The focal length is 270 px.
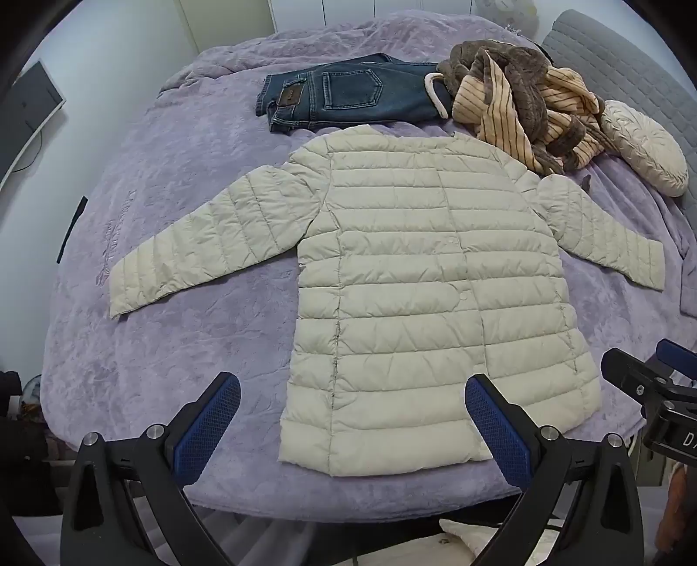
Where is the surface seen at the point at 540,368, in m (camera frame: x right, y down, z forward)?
(0.242, 0.091, 0.274)

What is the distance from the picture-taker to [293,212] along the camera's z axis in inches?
14.71

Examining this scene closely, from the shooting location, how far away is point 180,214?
0.415 m

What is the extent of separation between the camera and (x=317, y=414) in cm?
26.5

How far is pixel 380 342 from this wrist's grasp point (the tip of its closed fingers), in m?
0.171

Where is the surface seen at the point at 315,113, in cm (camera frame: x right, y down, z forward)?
(-7.4, -38.0, 46.0)

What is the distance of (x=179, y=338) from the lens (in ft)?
1.108

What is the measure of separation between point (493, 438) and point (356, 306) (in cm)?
24.2

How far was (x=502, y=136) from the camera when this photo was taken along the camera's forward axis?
422mm

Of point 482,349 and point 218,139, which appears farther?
point 218,139

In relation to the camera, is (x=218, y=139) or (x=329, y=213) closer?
(x=329, y=213)

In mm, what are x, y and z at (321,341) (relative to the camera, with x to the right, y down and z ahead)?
(-34, 51, 302)

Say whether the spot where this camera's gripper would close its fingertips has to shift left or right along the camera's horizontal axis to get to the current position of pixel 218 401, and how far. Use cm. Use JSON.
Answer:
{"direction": "left", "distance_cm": 5.2}

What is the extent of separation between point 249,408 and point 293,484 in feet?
0.360

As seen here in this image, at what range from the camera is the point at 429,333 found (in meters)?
0.300

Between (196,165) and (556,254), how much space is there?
0.717 metres

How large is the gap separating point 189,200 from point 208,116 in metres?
0.362

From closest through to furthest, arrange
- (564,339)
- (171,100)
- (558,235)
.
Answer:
(564,339) → (558,235) → (171,100)

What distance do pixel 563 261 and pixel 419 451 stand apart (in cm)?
39.3

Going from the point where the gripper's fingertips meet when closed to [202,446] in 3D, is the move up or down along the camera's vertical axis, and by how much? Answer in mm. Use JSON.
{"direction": "down", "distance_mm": 18}

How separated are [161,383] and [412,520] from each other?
403 millimetres

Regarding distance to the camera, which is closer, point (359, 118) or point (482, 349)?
point (482, 349)

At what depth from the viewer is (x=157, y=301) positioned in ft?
1.179

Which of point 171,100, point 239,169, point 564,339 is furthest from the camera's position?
point 171,100

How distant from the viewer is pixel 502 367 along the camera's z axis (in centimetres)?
28.0

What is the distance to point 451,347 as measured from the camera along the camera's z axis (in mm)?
296

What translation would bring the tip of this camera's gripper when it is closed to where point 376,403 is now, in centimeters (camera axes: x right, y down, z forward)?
(2.7, 7.9, 13.8)
